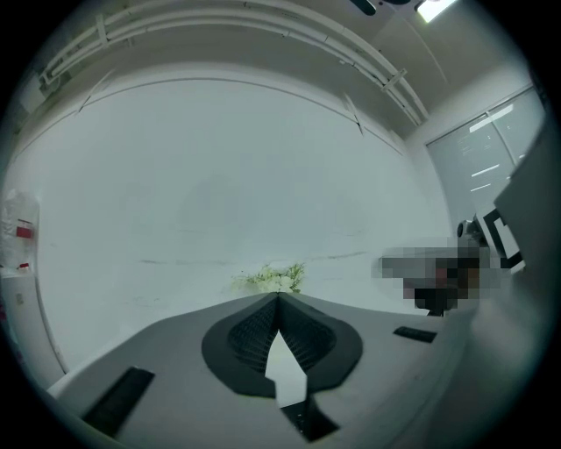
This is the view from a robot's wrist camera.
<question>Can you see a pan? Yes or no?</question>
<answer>no</answer>
<question>I need to know if the spot at (350, 193) is closer than 1.1 m to the camera. Yes or no?</question>
<answer>yes</answer>
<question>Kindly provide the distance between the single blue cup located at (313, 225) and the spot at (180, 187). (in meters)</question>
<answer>I can't answer that: there isn't a single blue cup in the photo.</answer>
<question>At which pixel can you see the flowers, and how far away, in meters?</question>
<answer>(273, 279), 0.376 m</answer>
<question>What distance separates the spot at (293, 104) from the camera? (in meters)</question>
<answer>roughly 0.712 m</answer>
